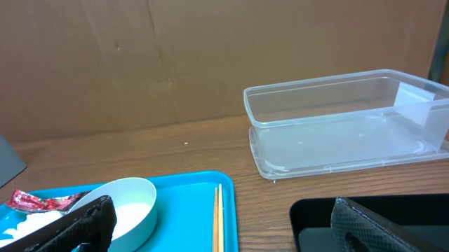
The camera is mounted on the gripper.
Question: From the wrist camera, does the red wrapper show up left or right of the gripper? Reply in plain English.
Answer: Horizontally, the red wrapper is offset from the gripper to the left.

Question: would 22 cm of forward travel leave the gripper short of the black tray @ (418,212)
Answer: no

Question: How much more must the gripper move forward for its fingers to be level with the red wrapper? Reply in plain English.
Answer: The forward distance from the fingertips along the gripper's pointing direction to the red wrapper is 20.7 cm.

Question: Tell me whether the black tray is above or below the gripper axis in the wrist view, and how far. Reply in plain English.
Answer: According to the wrist camera, the black tray sits relative to the claw's center line at 12.5 cm down.

Question: Compared with the jaws, is the bowl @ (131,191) on the left or the right? Reply in plain English.
Answer: With the gripper as reference, the bowl sits to the left.

Question: Tell me which way, left or right, the TCP should go for the black tray. Reply in plain English.
Answer: To reach the black tray, the hand has to go right.

Question: How far ahead along the tool axis is the bowl from the TCP? Reply in plain English.
Answer: Measured along the approach axis, the fingertips are short of the bowl by 20.8 cm.

